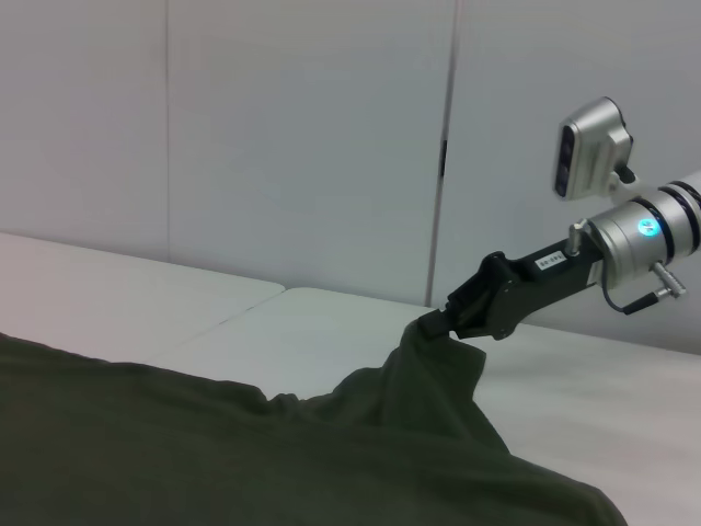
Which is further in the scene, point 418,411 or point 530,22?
point 530,22

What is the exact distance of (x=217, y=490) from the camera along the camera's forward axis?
0.407 metres

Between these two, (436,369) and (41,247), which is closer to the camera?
(436,369)

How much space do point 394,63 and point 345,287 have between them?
0.284 meters

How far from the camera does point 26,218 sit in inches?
40.11

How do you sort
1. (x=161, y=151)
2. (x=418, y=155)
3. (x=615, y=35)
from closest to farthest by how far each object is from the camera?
(x=615, y=35) → (x=418, y=155) → (x=161, y=151)

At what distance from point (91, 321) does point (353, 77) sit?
40.9 cm

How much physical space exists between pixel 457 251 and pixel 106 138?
51.6cm

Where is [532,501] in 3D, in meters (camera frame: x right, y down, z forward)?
(0.116, 0.143, 0.411)

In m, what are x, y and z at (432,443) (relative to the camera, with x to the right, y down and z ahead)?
(0.062, 0.122, 0.464)

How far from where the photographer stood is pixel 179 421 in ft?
1.604

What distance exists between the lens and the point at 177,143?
90.9 cm

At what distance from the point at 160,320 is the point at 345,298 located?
0.778 ft

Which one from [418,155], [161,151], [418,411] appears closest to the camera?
[418,411]

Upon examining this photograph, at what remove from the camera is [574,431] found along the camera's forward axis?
526mm

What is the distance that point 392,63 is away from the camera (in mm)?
783

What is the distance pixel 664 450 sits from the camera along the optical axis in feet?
1.652

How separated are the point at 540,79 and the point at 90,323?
1.778 ft

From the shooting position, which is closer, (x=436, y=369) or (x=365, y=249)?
(x=436, y=369)

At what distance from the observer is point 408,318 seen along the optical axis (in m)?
0.776

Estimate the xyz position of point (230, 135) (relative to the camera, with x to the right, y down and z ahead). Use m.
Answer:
(-0.148, -0.174, 0.878)

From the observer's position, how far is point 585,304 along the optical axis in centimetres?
76.8

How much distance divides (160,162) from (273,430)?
557mm
